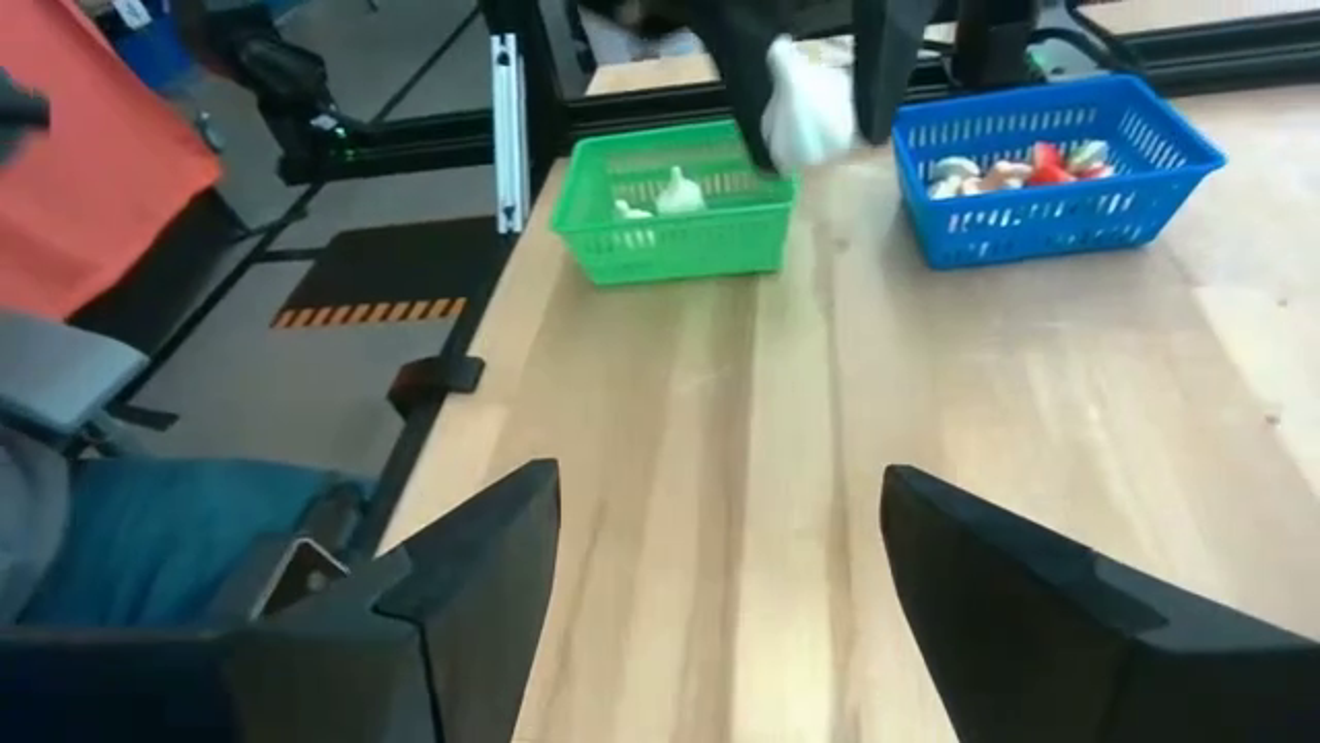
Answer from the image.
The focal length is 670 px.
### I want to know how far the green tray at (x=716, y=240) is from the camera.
41.0 centimeters

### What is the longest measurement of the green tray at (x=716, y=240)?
16.7 centimeters

